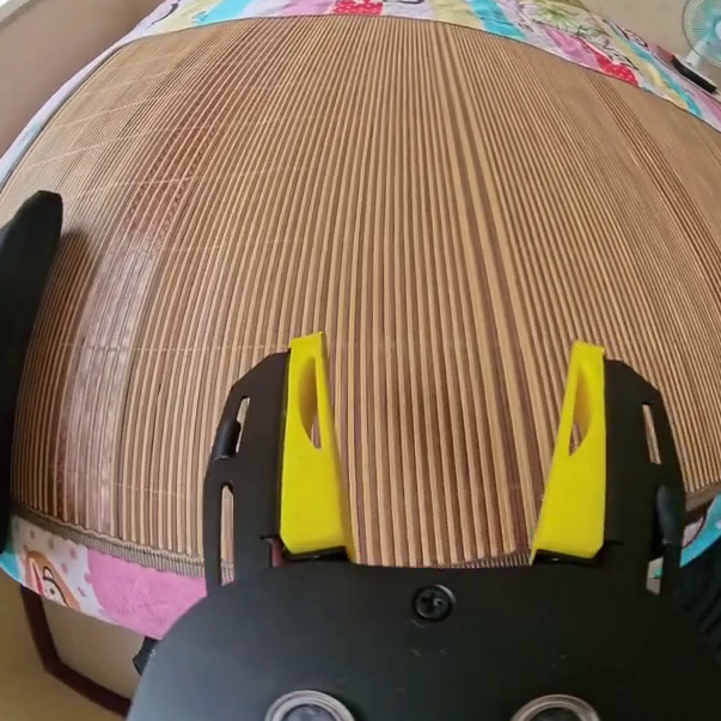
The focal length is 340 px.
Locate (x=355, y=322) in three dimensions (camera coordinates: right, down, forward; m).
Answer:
(-0.004, -0.028, 0.248)

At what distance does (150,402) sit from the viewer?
23.3 cm

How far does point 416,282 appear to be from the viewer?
0.847 ft

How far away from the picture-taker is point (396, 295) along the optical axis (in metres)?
0.25

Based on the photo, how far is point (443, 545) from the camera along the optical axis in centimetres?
19.1

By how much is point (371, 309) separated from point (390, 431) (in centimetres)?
9.1

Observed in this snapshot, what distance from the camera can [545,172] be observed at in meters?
0.31

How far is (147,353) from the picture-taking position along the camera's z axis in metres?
0.25

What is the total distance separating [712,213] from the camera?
305 mm

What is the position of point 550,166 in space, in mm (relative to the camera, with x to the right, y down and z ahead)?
(216, -235, 315)

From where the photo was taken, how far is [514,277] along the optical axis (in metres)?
0.26

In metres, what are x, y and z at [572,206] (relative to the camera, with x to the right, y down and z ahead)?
(0.224, -0.172, 0.292)

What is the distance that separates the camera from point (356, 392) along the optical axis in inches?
9.03
